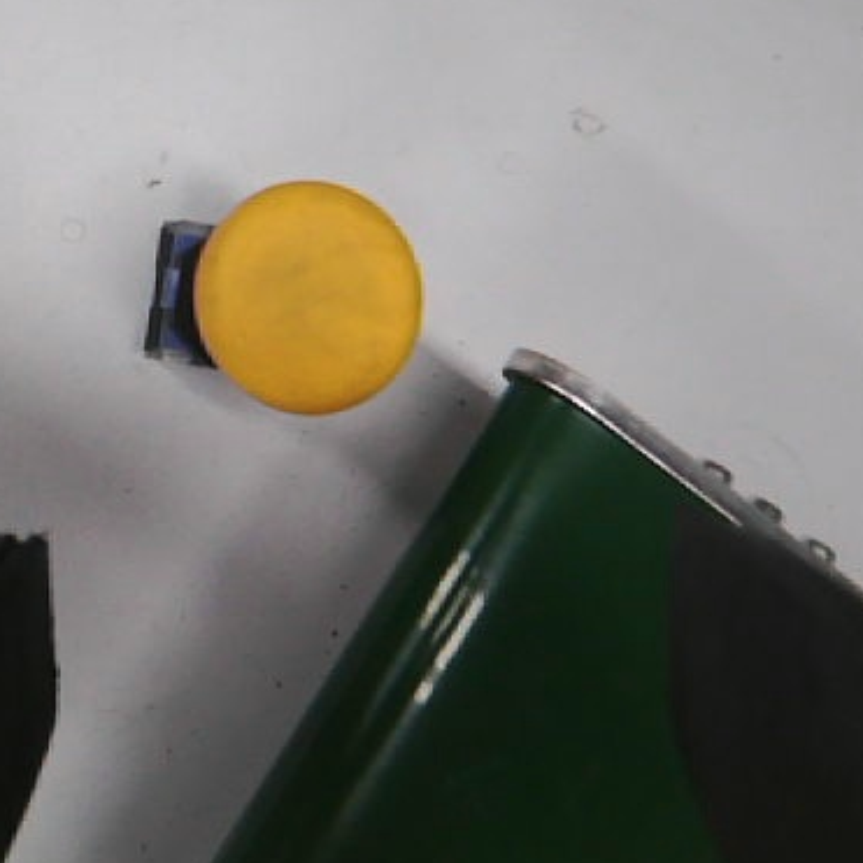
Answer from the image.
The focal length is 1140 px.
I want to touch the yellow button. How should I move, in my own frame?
Head 0.007 m left, 0.018 m up and 0.079 m forward.

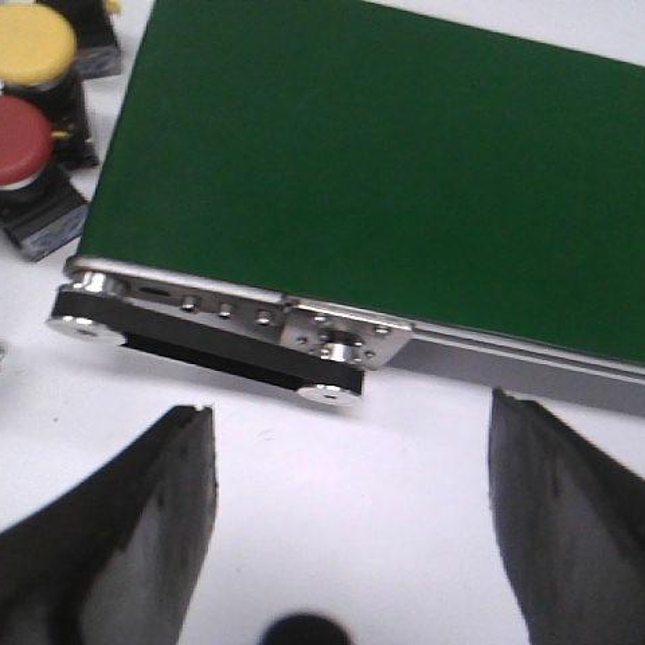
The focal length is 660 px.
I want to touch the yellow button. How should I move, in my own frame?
Head 0.128 m left, 0.073 m up and 0.188 m forward.

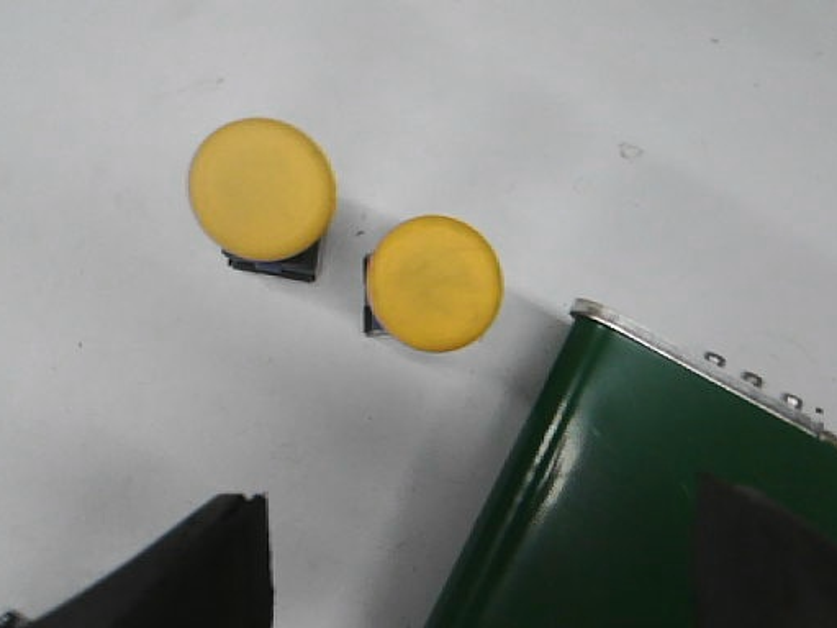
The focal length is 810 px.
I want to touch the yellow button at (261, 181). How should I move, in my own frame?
Head 0.056 m left, 0.041 m up and 0.124 m forward.

